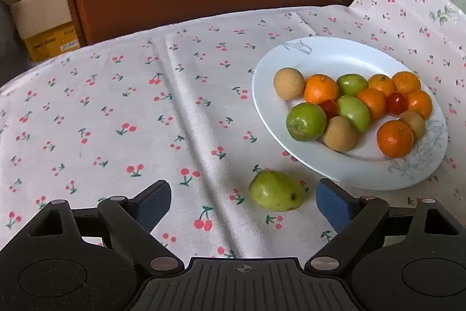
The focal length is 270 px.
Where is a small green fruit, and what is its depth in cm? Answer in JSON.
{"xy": [278, 192], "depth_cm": 17.2}
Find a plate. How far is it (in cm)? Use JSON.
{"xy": [364, 167], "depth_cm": 19.7}
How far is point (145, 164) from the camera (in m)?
0.201
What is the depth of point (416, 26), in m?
0.327
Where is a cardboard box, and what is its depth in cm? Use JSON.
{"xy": [42, 17], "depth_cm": 34.8}
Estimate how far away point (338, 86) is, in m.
0.235
